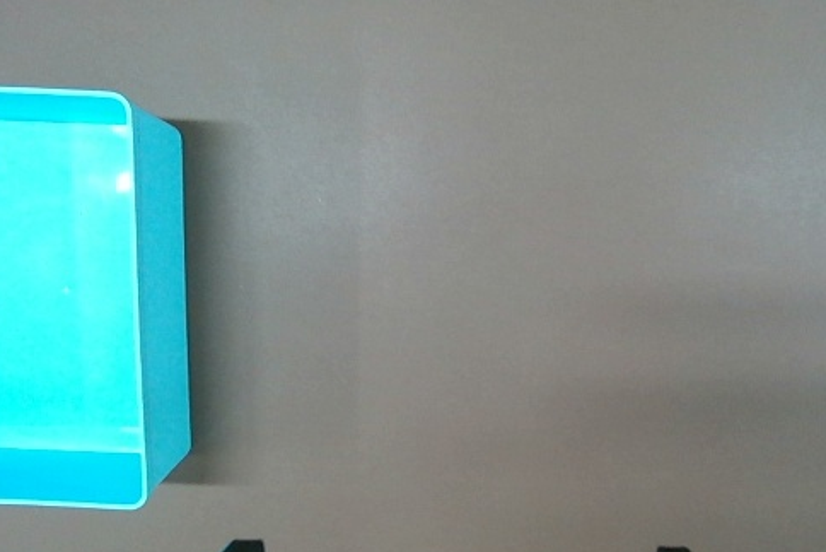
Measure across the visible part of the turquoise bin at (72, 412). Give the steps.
Actual span ≈ 32.3 cm
Edges: (71, 91), (71, 505)
Span in pixels = 505 - 91 = 414 px
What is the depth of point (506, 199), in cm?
59.0
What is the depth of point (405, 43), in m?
0.569
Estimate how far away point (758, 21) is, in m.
0.569
